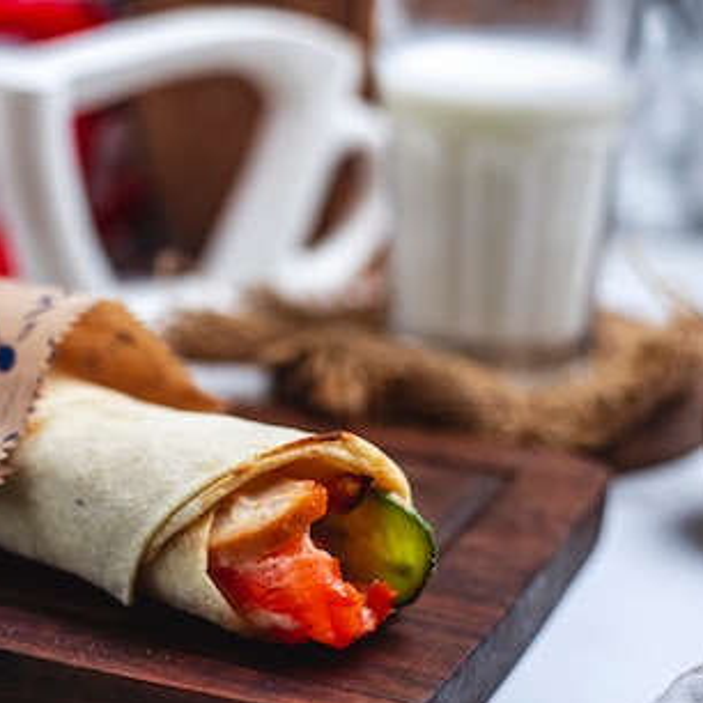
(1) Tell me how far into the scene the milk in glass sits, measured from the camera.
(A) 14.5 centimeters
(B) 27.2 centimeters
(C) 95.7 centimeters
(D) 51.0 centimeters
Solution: (C)
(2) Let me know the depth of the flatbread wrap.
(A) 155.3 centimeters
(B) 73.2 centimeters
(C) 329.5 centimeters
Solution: (B)
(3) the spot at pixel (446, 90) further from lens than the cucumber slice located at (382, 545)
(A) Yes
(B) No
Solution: (A)
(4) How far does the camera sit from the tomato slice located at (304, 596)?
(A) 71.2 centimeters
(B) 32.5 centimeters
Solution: (A)
